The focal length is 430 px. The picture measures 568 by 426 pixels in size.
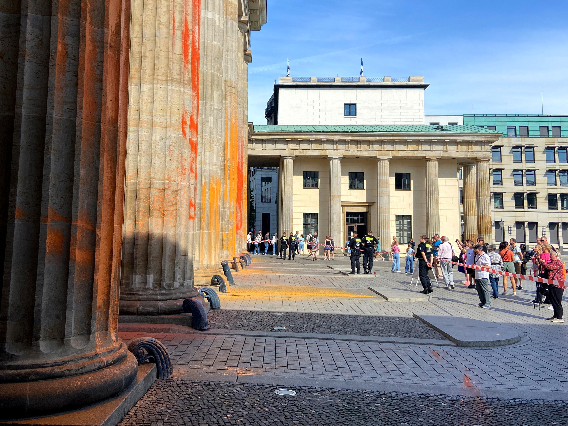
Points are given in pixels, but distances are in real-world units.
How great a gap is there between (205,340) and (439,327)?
4.55m

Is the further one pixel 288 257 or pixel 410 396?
pixel 288 257

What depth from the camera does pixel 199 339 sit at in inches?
277

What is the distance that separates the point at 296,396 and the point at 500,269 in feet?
40.2

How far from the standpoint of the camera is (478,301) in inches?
528

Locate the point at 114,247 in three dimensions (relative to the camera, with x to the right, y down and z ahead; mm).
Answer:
(-1661, 342, 4297)

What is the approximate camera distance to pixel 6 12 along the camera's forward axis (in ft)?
12.5

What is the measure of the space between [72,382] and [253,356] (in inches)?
116

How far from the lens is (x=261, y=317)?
29.9ft

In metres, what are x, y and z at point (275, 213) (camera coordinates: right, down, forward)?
(-1.33, 0.06, 65.61)

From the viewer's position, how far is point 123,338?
21.1ft

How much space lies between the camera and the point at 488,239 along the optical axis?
40.3 meters

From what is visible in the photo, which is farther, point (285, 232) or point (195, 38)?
point (285, 232)

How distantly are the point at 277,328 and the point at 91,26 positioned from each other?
5.86 m

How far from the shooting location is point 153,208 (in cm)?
765

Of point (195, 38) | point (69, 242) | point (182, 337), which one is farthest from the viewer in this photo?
point (195, 38)

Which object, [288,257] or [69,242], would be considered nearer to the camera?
[69,242]

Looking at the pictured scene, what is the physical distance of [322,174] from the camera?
4205 centimetres

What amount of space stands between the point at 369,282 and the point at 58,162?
14.9m

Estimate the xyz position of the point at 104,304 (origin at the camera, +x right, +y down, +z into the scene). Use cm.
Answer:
(-170, 86, 415)

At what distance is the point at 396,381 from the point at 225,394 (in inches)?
84.7

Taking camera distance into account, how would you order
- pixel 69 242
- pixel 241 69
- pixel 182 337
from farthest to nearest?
pixel 241 69
pixel 182 337
pixel 69 242

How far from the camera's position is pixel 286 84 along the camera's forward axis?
51703 mm
